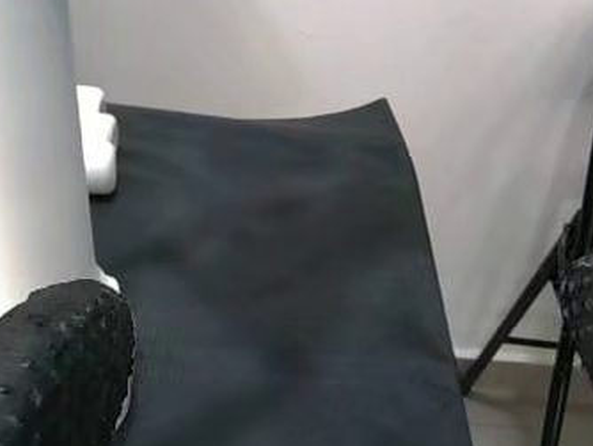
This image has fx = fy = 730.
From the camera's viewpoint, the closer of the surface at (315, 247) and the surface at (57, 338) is the surface at (57, 338).
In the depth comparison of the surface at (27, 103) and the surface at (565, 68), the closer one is the surface at (27, 103).
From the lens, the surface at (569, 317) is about 10.6 centimeters away.
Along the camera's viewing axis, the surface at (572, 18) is 88.4 centimeters out.
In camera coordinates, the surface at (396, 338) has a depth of 33.8 centimeters.
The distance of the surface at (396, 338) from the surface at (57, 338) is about 27.1 centimeters.
